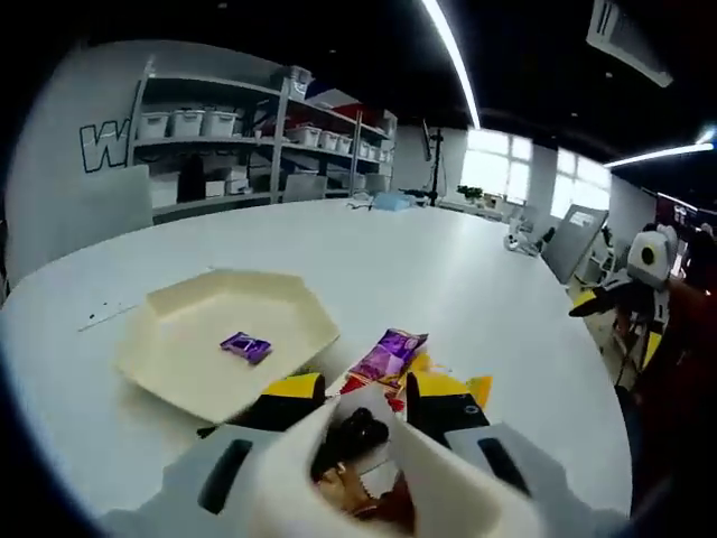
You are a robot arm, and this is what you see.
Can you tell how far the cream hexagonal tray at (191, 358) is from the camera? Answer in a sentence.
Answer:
The z-distance from the camera to the cream hexagonal tray at (191, 358) is 15.3 centimetres.
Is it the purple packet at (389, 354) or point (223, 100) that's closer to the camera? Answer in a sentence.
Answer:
Out of the purple packet at (389, 354) and point (223, 100), closest to the camera is the purple packet at (389, 354).
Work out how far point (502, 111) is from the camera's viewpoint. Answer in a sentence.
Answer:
Measured from the camera, point (502, 111) is 324.7 centimetres away.
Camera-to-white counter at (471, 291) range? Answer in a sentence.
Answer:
The distance between the lens and the white counter at (471, 291) is 34.6 centimetres.
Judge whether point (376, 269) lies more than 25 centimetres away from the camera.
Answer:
Yes
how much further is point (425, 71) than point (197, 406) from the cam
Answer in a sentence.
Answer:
Measured from the camera, point (425, 71) sits behind point (197, 406) by 242.2 centimetres.
